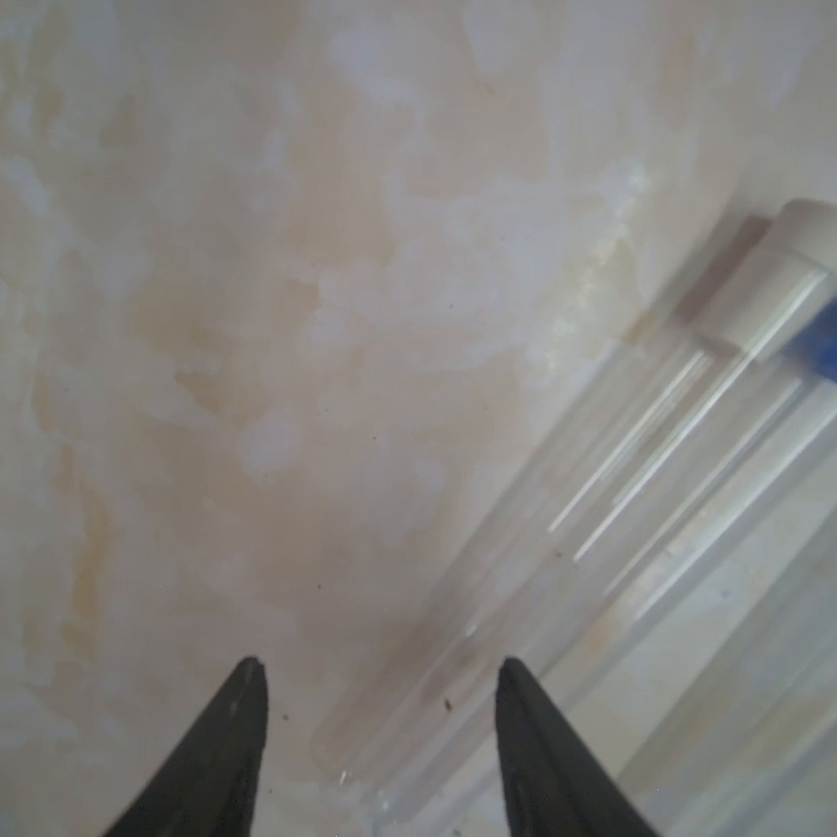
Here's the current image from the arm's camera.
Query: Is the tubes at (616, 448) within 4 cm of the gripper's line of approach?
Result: no
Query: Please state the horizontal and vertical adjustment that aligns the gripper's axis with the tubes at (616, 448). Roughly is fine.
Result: right 0.05 m and up 0.04 m
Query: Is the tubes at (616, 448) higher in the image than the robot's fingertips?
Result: yes
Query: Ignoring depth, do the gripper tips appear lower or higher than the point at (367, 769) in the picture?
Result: higher
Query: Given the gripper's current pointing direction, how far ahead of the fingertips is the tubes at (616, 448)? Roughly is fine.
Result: 0.02 m
